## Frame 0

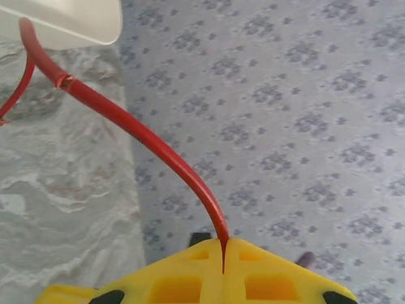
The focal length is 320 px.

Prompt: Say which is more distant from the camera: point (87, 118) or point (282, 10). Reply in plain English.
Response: I'd go with point (282, 10).

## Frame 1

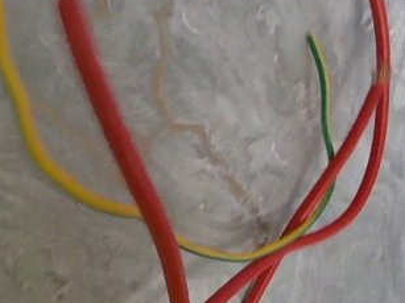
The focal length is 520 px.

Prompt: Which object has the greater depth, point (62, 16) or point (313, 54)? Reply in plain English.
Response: Point (313, 54) is further away.

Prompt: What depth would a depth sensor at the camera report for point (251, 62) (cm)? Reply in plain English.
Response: I'd estimate 10.9 centimetres.

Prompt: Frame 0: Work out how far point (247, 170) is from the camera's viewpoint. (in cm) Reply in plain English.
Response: Depth: 55.0 centimetres.

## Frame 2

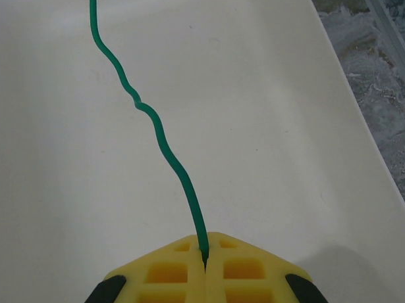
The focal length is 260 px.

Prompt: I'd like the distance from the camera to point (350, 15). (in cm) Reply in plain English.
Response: About 27.4 centimetres.

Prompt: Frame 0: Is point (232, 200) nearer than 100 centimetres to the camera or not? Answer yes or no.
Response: Yes

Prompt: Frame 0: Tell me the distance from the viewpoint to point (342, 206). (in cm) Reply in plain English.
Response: That's 50.6 centimetres.

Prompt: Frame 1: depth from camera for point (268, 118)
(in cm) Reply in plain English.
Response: Approximately 11.8 centimetres.

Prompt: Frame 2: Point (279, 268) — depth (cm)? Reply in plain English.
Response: Estimated at 6.6 centimetres.

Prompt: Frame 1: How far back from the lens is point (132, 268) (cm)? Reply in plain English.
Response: Its depth is about 10.1 centimetres.

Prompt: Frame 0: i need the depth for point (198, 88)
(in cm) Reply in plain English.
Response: That's 56.4 centimetres.

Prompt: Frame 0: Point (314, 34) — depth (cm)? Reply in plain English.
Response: I'd say 49.4 centimetres.

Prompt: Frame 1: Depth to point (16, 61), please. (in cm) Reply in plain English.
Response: Roughly 7.3 centimetres from the viewpoint.

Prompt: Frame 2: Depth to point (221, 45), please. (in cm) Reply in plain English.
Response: It's about 25.7 centimetres away.

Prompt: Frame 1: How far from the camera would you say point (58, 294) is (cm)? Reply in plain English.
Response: 9.0 centimetres, roughly.

